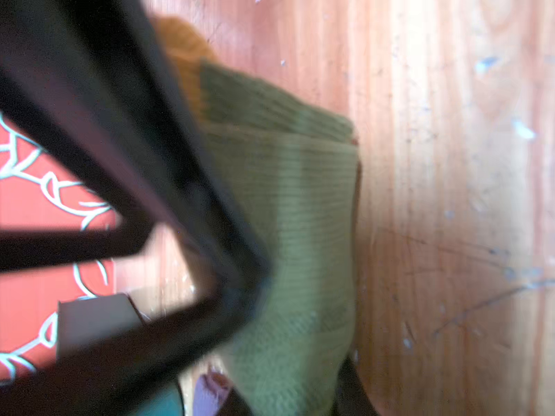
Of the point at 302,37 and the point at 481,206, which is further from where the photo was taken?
the point at 302,37

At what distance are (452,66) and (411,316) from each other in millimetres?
72

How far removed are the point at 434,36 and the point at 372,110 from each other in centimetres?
2.6

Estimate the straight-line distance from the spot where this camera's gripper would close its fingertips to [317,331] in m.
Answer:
0.030

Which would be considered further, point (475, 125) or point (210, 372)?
point (210, 372)

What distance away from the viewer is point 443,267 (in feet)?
0.216

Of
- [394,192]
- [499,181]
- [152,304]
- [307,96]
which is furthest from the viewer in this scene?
[152,304]

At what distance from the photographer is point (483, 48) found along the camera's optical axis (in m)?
0.058

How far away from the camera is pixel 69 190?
1.691 ft

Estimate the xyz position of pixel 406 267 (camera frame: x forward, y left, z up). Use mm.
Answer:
(74, -42, -18)

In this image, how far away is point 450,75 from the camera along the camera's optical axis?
0.208ft

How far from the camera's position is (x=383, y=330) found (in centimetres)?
8.0

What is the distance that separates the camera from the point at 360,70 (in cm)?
8.5

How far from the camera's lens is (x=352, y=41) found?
88 mm

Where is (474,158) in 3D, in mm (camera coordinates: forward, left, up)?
(60, -54, 13)

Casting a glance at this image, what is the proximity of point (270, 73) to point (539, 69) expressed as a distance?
108 millimetres

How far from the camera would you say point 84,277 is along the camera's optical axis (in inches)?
21.15

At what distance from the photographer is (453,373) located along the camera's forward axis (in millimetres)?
65

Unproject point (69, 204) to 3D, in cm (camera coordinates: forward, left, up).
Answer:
(51.7, 42.9, 0.9)

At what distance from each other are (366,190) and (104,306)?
43.0cm

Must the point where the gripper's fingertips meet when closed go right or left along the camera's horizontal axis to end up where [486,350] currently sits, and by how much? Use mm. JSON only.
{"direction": "right", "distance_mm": 49}

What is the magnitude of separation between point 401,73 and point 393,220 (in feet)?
0.151

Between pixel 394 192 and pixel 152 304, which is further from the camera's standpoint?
pixel 152 304

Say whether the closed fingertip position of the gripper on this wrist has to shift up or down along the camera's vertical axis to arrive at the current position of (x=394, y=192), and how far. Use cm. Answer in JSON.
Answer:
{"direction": "up", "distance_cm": 5.3}

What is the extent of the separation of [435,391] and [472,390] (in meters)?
0.010

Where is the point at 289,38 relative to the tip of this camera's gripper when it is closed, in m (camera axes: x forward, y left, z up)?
(0.019, 0.000, 0.128)

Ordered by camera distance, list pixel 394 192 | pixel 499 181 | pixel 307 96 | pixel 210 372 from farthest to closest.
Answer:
pixel 210 372 > pixel 307 96 > pixel 394 192 > pixel 499 181
